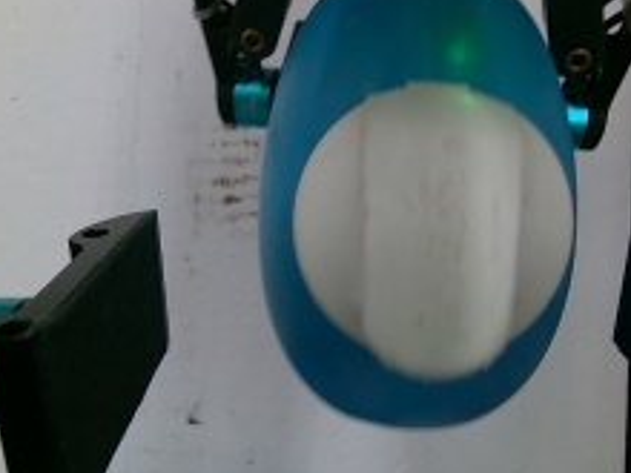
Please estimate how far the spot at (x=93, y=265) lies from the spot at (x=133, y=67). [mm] Between the spot at (x=93, y=265) and the spot at (x=133, y=67), the distance is 332 mm.
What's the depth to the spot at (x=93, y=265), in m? In camera coordinates, the spot at (x=93, y=265) has a depth of 0.086 m.
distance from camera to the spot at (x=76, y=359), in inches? The spot at (x=76, y=359) sits 3.1 in from the camera.
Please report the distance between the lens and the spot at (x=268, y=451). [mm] Looking through the camera, the spot at (x=268, y=451) is about 376 mm away.
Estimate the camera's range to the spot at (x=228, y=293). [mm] The spot at (x=228, y=293) has a depth from the camera of 380 mm.
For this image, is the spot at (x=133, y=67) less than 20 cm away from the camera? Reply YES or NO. NO
